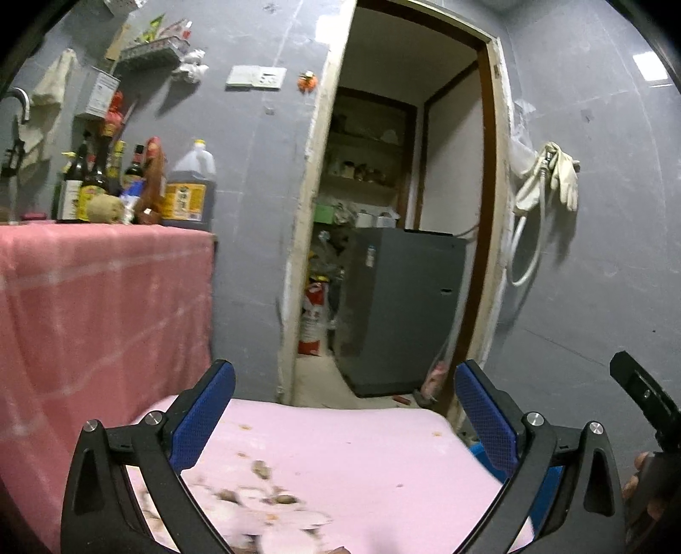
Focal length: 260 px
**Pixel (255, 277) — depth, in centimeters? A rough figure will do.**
69

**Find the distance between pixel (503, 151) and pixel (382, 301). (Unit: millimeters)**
845

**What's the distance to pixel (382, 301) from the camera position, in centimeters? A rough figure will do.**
117

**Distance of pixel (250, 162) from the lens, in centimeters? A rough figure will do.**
63

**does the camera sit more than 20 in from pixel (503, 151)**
yes

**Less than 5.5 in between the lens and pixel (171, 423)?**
yes

